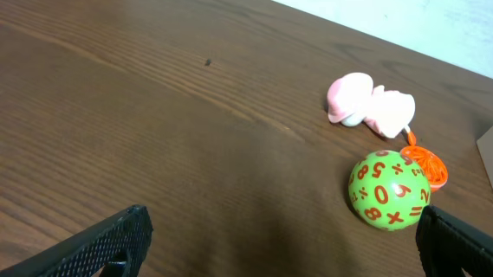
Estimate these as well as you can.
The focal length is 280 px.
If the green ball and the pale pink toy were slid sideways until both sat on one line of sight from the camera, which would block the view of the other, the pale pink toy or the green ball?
the green ball
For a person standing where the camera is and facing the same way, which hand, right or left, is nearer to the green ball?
right
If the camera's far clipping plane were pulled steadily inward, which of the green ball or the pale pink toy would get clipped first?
the pale pink toy
